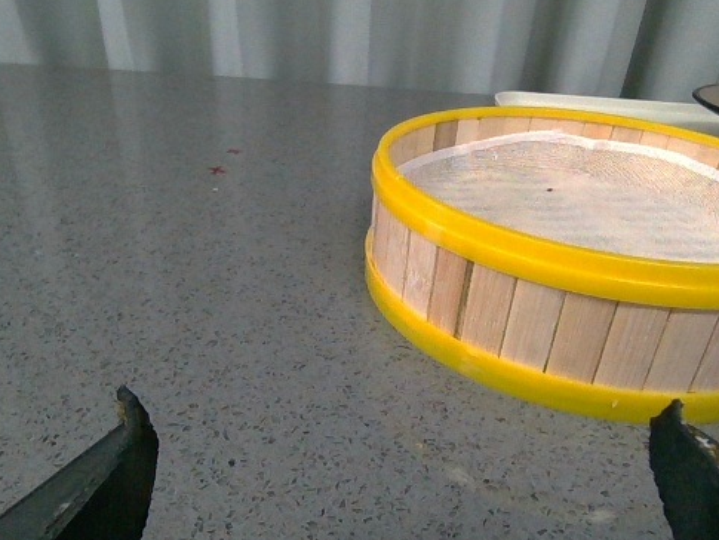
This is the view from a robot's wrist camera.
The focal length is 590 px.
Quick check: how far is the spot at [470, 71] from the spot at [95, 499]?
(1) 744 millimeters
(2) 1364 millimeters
(1)
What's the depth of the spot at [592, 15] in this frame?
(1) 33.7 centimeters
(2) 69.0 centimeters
(2)
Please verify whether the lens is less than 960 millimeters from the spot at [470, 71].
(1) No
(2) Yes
(2)
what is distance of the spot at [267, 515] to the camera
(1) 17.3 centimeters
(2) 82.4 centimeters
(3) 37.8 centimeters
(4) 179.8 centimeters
(1)
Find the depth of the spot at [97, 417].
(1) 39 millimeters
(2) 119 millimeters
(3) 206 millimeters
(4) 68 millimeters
(3)
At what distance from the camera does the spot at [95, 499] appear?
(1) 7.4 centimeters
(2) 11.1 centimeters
(1)
